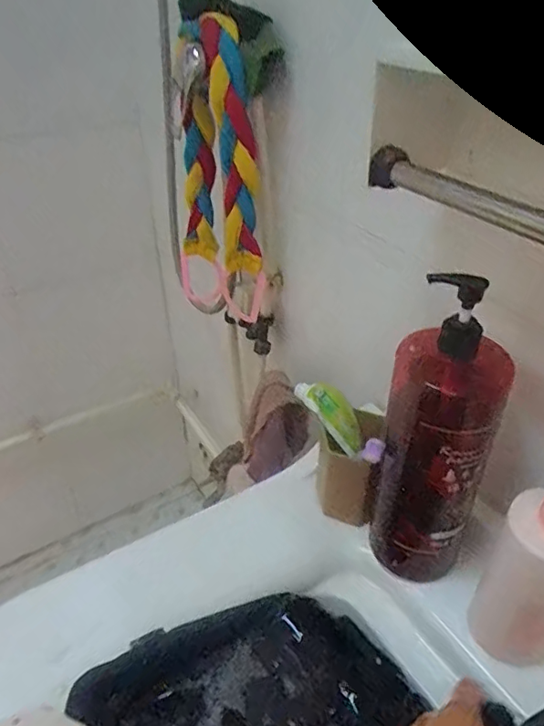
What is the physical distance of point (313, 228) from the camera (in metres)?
0.739

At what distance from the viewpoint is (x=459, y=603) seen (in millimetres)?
528

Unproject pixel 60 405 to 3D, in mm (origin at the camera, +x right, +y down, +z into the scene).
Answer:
(-500, 99, 1312)

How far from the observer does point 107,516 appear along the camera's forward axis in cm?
156.8

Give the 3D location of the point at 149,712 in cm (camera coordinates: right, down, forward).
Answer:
(-9.6, 27.4, 43.7)

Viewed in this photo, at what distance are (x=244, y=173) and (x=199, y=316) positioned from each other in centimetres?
75.6

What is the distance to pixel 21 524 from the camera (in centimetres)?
141.1

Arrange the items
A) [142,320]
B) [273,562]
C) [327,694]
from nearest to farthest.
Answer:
[327,694] → [273,562] → [142,320]

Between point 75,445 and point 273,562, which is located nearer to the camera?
point 273,562

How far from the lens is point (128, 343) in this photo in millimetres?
1335

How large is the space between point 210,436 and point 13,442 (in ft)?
1.753

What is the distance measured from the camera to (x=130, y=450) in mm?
1481

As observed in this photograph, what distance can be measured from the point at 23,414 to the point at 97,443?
8.33 inches

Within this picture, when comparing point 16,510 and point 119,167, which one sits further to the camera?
point 16,510

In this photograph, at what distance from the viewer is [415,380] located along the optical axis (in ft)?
1.441

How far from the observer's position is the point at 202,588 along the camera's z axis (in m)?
0.622

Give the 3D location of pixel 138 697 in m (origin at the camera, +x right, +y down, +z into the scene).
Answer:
(-0.106, 0.264, 0.440)

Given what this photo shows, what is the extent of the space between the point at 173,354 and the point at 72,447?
33.7 centimetres

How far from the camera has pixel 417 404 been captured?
1.458ft

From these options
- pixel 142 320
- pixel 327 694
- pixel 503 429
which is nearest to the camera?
pixel 327 694

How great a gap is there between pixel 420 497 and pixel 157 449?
1157mm

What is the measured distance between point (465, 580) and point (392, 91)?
0.442 meters

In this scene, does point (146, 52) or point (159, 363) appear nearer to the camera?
point (146, 52)
